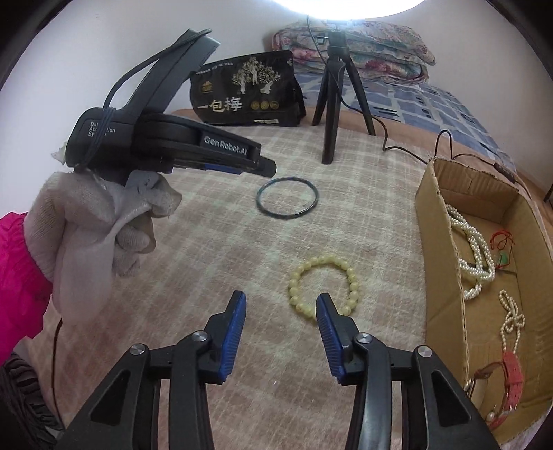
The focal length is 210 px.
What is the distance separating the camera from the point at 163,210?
0.409ft

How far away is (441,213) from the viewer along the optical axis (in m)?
0.129

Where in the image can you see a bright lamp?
[349,5]

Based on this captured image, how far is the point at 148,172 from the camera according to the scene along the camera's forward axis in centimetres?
11.3

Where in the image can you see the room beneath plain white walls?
(121, 41)

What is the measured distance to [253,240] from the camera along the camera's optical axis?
207mm

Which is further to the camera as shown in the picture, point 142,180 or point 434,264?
point 434,264

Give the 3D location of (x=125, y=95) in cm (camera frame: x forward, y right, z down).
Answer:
(33.3, -38.0, -36.2)

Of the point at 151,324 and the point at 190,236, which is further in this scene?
the point at 190,236

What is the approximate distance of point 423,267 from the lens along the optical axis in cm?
16.5

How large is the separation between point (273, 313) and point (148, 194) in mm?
126

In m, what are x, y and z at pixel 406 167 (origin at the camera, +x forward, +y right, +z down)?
(0.254, 0.184, -0.105)

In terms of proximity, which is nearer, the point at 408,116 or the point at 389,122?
the point at 389,122

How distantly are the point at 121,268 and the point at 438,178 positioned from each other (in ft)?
1.003

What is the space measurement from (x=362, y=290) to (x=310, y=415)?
0.107m

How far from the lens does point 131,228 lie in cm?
11.6

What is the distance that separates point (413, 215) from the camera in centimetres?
20.3

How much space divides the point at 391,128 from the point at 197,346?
17.41 inches

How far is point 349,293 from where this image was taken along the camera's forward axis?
0.164m

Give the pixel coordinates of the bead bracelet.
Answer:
(324, 287)
